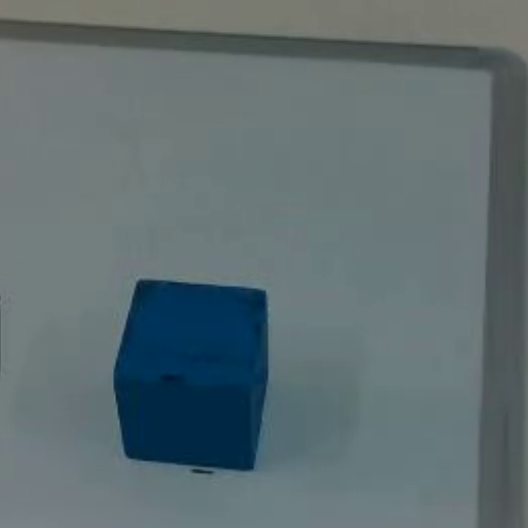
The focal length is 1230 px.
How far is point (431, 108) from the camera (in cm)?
60.0
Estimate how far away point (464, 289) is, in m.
0.52
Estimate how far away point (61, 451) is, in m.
0.47
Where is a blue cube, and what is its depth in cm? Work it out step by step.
Pixel: (193, 348)
Edges: (183, 463), (198, 285)
Apparent size = √((198 − 183)² + (463 − 285)²) = 179 px
Actual size ≈ 6.7 cm
Depth = focal length × actual size / apparent size = 1230 × 6.7 / 179 = 46.0 cm
